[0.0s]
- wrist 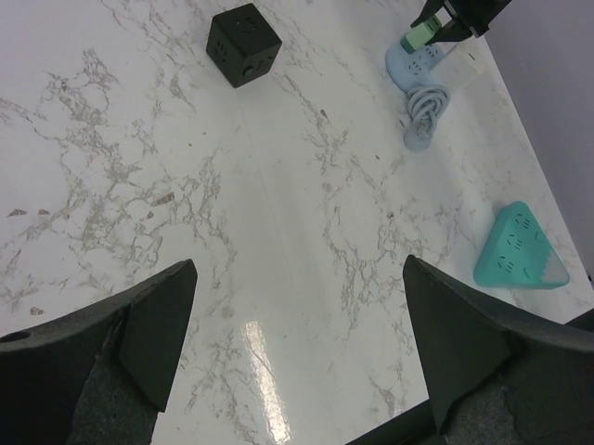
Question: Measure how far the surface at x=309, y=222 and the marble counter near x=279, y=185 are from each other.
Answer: approx 57 mm

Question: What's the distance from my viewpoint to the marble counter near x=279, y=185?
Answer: It's 434 mm away.

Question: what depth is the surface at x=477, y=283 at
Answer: Depth: 508 mm.

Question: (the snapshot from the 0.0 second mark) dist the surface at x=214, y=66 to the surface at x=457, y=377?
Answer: Straight line: 447 mm.

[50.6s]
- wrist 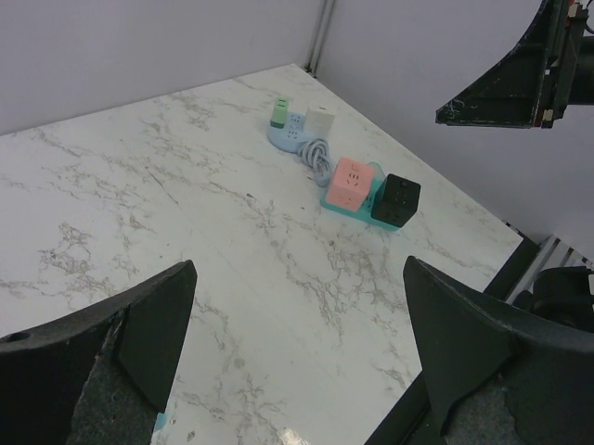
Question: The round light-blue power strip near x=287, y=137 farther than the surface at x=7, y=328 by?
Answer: It's 298 mm farther away.

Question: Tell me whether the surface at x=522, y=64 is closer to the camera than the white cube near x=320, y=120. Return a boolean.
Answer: True

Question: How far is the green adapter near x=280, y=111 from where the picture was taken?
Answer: It's 705 mm away.

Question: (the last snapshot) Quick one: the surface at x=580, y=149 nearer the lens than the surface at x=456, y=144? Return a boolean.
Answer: True

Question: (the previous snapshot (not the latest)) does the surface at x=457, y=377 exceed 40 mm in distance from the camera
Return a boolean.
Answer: True

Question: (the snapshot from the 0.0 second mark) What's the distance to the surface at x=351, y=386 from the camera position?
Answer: The camera is 401 mm from the surface at x=351, y=386.

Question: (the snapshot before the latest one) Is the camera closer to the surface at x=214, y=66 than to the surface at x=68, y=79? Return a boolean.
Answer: False

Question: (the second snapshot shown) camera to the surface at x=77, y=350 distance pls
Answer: 75 mm or so.

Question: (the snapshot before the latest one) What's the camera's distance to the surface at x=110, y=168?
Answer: Roughly 367 mm.

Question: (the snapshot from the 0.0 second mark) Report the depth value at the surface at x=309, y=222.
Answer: Roughly 436 mm from the viewpoint.

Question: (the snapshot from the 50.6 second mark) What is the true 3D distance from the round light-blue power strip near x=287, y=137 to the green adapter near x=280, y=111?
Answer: About 51 mm.

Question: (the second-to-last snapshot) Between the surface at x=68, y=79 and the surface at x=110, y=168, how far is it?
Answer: Estimated: 107 mm.

